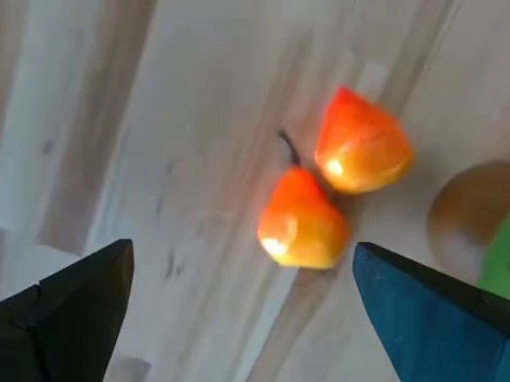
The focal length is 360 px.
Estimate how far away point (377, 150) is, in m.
0.109
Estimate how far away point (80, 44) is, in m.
0.129
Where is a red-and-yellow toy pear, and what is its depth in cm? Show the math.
Position in the image: (364, 153)
Edges: (321, 126), (402, 175)
Size in the image = sqrt((402 - 321)^2 + (175 - 126)^2) = 95 px
True size: about 3.0 cm
Depth = focal length * true size / size in the image = 360 * 3.0 / 95 = 11.4 cm
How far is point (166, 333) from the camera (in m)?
0.158
